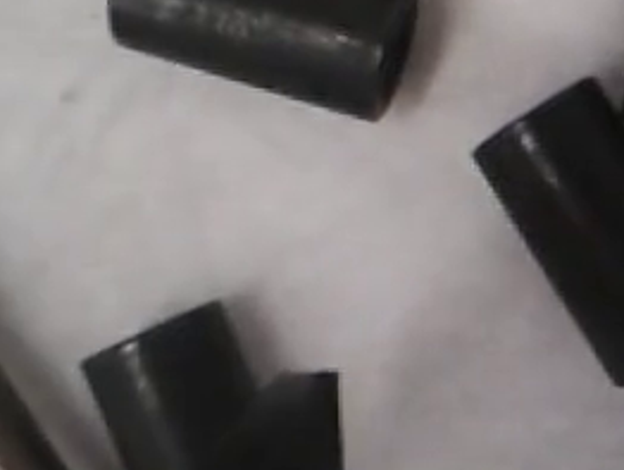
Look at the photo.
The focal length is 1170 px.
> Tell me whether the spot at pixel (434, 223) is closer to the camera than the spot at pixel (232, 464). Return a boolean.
false
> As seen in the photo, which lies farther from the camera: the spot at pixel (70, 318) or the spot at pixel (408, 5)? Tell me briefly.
The spot at pixel (70, 318).
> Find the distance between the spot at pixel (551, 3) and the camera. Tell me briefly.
Close to 14.2 centimetres.
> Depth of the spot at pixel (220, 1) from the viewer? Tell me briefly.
Somewhere near 13.4 centimetres.
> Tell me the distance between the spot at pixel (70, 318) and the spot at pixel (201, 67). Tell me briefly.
That's roughly 3.8 centimetres.
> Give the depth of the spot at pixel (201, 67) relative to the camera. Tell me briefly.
Approximately 13.9 centimetres.
